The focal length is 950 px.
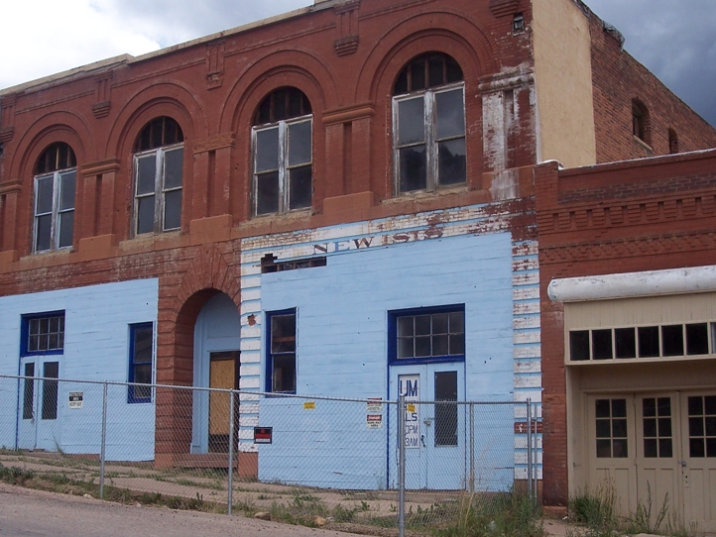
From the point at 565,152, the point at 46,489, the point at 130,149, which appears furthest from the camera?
the point at 130,149

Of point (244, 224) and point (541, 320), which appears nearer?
point (541, 320)

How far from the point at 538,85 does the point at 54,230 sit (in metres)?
12.1

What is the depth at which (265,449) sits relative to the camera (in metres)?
17.9

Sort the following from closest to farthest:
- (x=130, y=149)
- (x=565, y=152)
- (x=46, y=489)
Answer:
1. (x=46, y=489)
2. (x=565, y=152)
3. (x=130, y=149)

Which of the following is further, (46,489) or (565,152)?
(565,152)

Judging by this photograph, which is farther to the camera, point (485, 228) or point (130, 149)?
point (130, 149)

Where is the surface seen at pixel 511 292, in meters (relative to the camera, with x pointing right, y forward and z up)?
(2.53, 15.83, -0.41)

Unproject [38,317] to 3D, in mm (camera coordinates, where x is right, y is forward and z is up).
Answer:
(-7604, 22224, -1164)

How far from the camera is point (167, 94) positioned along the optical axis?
20810mm

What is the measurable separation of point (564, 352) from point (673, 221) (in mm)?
2586

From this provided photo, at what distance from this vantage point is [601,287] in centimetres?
1487

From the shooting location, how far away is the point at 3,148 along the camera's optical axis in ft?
77.0

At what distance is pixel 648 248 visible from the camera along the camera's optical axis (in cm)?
1469

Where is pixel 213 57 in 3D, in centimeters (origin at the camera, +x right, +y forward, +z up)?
(-307, 2022, 448)

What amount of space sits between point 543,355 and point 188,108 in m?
9.68

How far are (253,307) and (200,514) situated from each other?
20.7 feet

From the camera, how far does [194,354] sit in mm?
20177

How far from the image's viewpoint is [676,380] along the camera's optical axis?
14.6 meters

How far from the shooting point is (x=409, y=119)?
17.9 metres

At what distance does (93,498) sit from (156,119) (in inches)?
389

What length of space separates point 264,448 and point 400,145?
6.29 m

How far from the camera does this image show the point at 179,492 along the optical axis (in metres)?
14.3
